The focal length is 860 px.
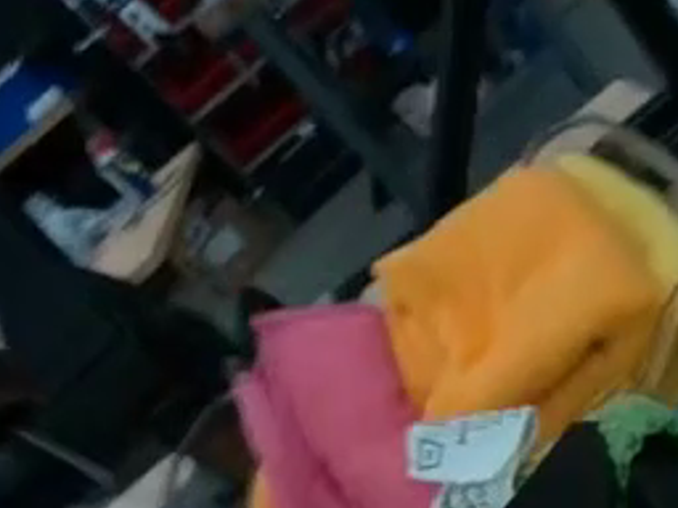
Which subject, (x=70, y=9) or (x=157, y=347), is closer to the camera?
(x=157, y=347)

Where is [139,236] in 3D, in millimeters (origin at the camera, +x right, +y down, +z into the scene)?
(-414, -32, 2010)

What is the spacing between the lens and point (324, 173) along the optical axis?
3.325 m

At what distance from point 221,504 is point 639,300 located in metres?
0.349

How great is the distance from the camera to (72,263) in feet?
1.713

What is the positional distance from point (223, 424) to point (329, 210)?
110.52 inches

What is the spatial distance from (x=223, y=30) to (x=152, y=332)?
154.3 cm

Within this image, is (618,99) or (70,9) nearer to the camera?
(618,99)

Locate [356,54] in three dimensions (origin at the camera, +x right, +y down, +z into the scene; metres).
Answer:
(0.067, -0.629, 2.829)

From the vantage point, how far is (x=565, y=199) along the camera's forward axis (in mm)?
279

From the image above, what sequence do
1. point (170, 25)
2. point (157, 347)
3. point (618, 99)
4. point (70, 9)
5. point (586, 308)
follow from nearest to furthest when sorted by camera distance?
1. point (586, 308)
2. point (157, 347)
3. point (618, 99)
4. point (170, 25)
5. point (70, 9)

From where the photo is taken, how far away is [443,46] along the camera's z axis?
0.480 m

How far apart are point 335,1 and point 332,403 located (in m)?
2.601

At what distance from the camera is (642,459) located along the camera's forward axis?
86 millimetres

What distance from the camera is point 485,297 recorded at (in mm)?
284

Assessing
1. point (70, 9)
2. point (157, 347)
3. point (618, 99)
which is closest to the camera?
point (157, 347)

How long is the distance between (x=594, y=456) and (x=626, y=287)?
0.600 feet

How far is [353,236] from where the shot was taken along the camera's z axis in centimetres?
292.9

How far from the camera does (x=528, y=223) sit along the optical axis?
28.3cm

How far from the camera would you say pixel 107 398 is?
0.492m

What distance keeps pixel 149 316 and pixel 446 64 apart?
0.216 meters

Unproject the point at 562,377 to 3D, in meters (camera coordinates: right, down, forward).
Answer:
(0.071, 0.040, 0.268)
